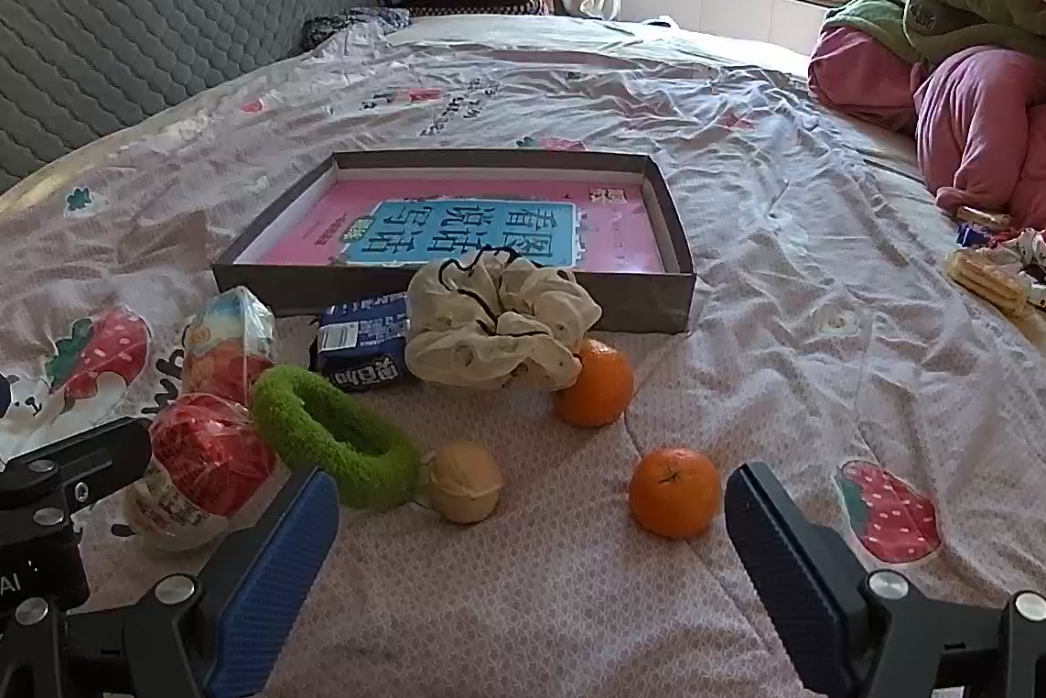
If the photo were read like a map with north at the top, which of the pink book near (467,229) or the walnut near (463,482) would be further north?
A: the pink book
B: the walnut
A: the pink book
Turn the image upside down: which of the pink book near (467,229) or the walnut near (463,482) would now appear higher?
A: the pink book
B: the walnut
B: the walnut
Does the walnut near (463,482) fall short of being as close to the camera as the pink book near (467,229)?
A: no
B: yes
A: no
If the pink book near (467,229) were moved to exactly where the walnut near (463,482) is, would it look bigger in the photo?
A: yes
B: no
A: yes
